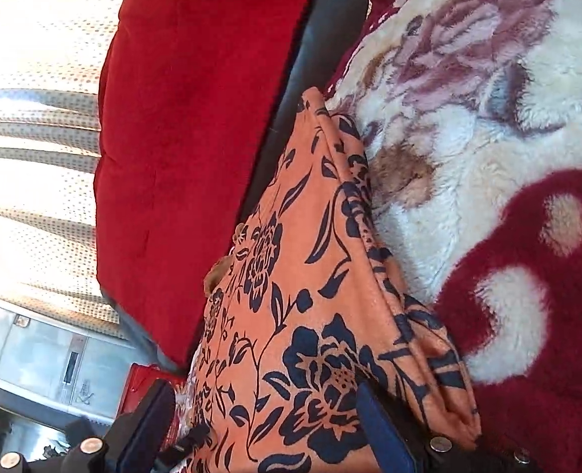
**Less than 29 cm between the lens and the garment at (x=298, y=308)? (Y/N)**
Y

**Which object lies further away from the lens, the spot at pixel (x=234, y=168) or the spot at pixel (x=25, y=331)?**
The spot at pixel (x=25, y=331), I'd say.

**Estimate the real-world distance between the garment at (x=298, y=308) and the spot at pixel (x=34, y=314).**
172.3 cm

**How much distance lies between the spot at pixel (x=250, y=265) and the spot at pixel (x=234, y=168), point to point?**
I get 33.2 cm.

